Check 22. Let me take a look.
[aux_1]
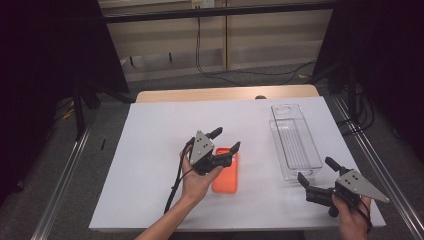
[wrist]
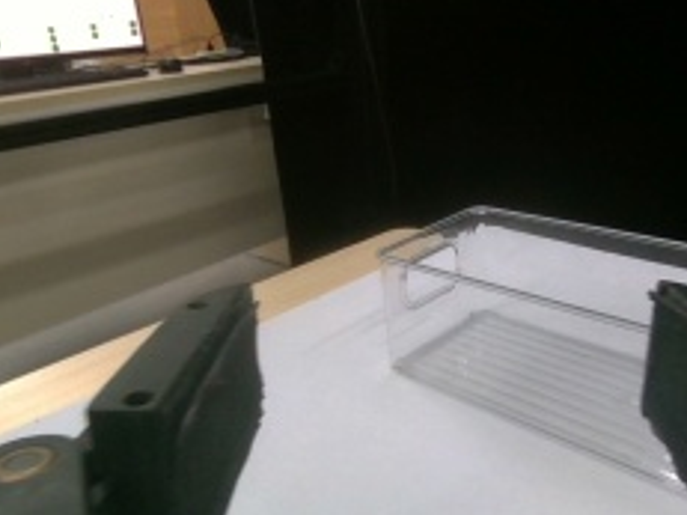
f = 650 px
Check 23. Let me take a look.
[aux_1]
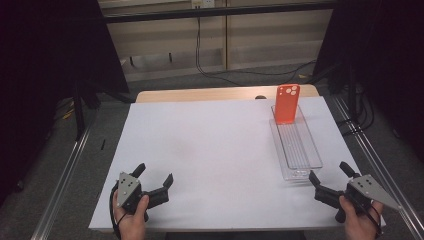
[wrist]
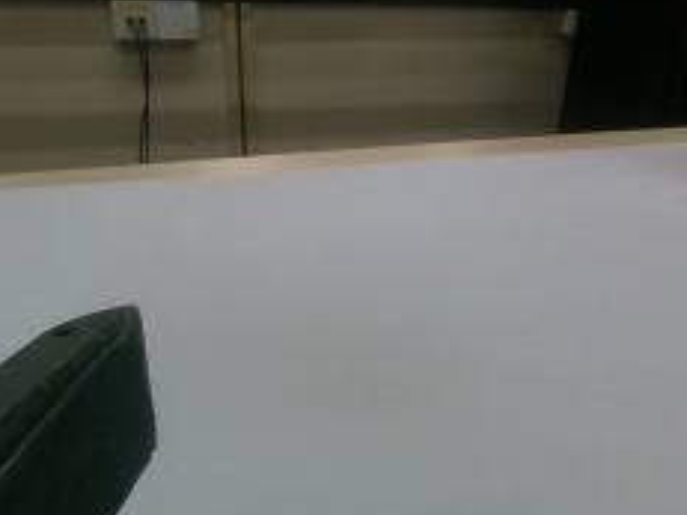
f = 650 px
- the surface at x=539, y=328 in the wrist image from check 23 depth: 11.6 in.
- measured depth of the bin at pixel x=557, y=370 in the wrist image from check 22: 11.7 in.
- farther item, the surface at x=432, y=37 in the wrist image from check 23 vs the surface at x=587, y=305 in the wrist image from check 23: The surface at x=432, y=37 in the wrist image from check 23.
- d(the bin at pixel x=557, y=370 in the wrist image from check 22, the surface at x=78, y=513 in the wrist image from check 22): 10.6 in.
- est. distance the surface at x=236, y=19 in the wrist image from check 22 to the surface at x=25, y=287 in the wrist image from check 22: 43.1 in.
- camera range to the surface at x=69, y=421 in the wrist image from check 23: 2.9 in.
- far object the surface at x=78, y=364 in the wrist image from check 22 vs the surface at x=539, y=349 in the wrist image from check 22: The surface at x=78, y=364 in the wrist image from check 22.
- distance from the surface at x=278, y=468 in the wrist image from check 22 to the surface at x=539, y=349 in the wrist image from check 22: 5.3 in.
